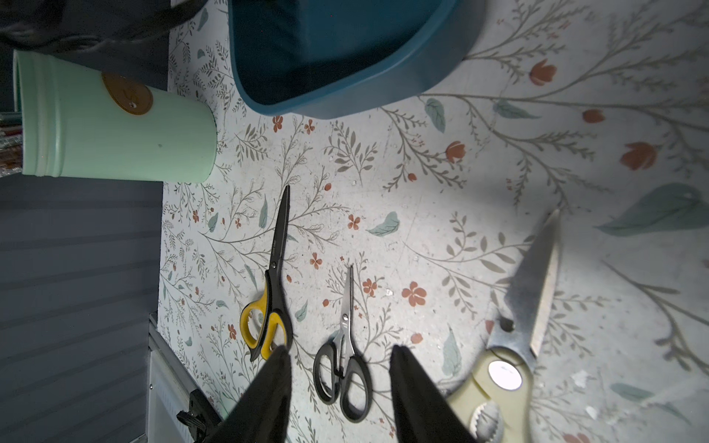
How much do the fingers need to go left or right to get in line with the pale green cup seen at (115, 134)?
(A) right by 226 mm
(B) left by 226 mm
B
Advance the TCP 240 mm along its approach direction: would it remain short of the pale green cup seen at (115, 134)?
(A) No
(B) Yes
A
vertical offset, wrist-cam image, gripper line to the pale green cup seen at (115, 134)
(A) up by 47 mm
(B) down by 47 mm
A
